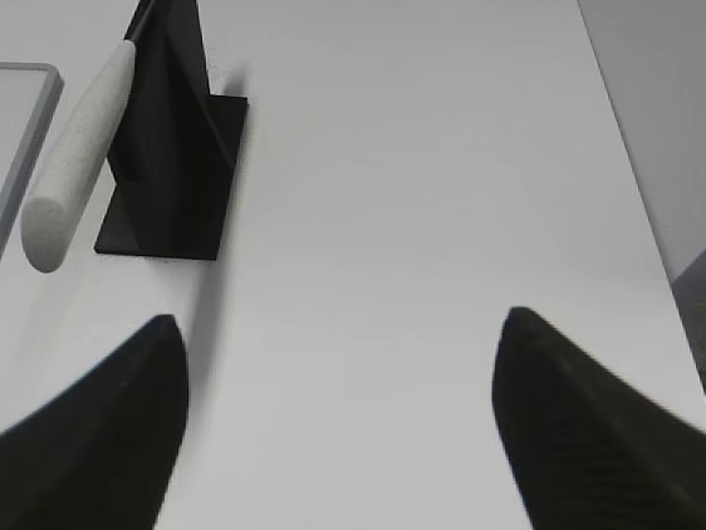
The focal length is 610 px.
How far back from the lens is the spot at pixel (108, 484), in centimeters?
8.4 centimeters

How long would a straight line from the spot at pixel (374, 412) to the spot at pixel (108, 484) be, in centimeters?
28.4 centimeters

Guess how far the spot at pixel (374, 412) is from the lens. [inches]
14.1 inches

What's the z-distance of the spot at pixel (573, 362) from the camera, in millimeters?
97 millimeters

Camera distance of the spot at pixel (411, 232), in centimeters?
43.0 centimeters

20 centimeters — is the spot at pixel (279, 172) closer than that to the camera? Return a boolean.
false

